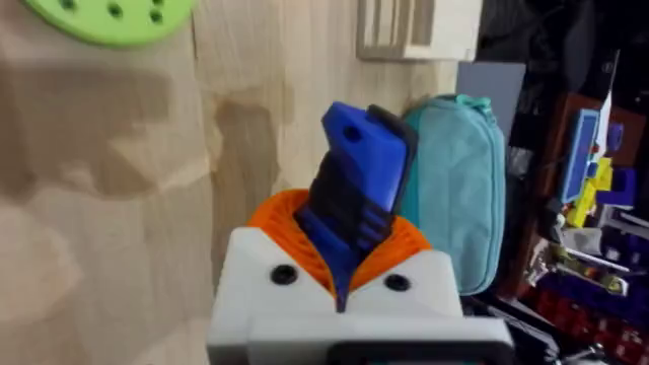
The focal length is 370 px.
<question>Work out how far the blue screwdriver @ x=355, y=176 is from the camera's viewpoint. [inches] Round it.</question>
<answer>Around 6 in.</answer>
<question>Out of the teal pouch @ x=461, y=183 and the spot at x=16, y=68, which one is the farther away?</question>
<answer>The teal pouch @ x=461, y=183.</answer>
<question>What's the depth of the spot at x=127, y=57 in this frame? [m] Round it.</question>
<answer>Around 0.20 m.</answer>
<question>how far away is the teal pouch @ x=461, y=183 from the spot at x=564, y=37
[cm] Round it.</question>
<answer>Around 208 cm.</answer>
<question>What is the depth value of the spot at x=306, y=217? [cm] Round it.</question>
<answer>Around 17 cm.</answer>
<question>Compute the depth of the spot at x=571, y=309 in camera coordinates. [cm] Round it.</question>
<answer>Around 297 cm.</answer>
